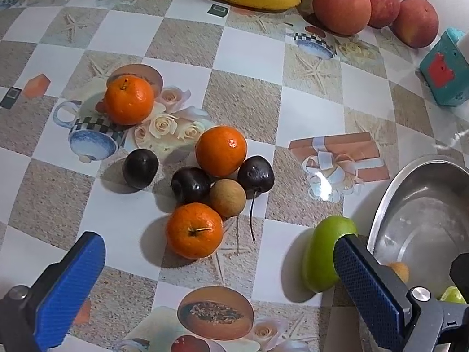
**To put the steel bowl @ (435, 213) where the tangerine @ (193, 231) is, should it go right or left in the photo?**
left

**width of the tangerine less than 2 cm?**
no

**On the image's horizontal axis, does the steel bowl @ (435, 213) fall left or right of the small brown fruit @ (228, 196)?**
right

